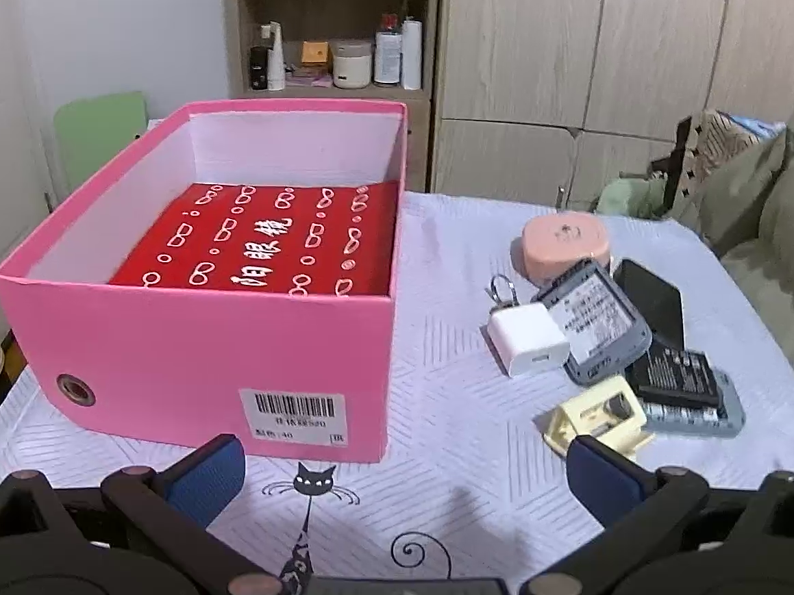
If I'm looking through this camera, how far away is the white charger cube? Measure in centimetres. Format: JSON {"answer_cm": 31.7}
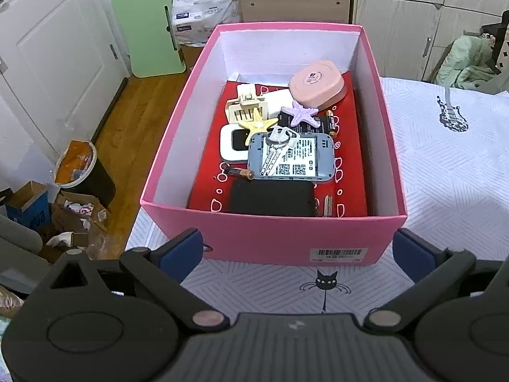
If I'm looking through this camera, how far away is the pink box? Measure in centimetres. Format: JSON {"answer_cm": 41.0}
